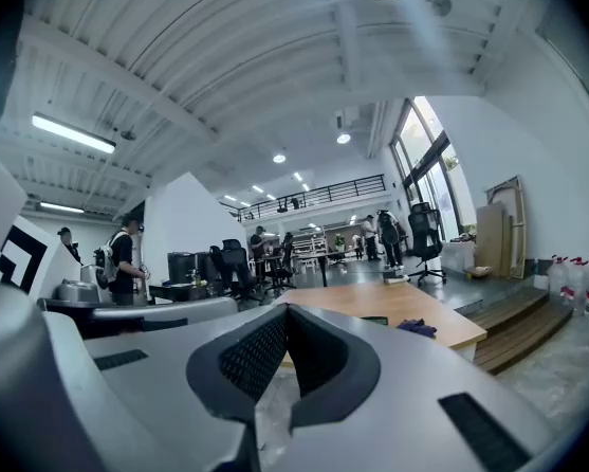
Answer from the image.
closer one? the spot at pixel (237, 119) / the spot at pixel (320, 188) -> the spot at pixel (237, 119)
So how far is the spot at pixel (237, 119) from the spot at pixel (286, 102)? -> 2 ft
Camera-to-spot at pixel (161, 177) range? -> 8 ft
